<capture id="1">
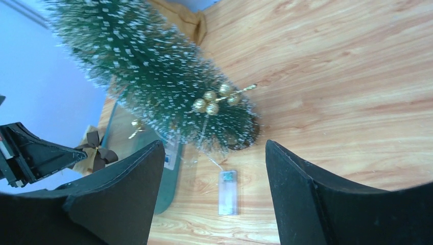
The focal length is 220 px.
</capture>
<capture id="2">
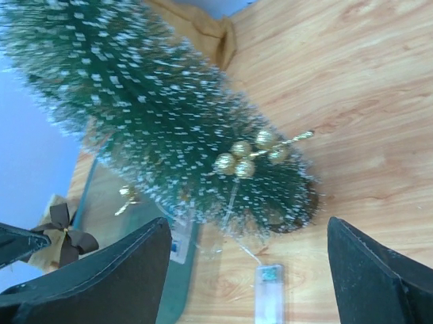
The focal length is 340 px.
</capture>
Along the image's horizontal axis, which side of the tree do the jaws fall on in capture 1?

right

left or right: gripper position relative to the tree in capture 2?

right

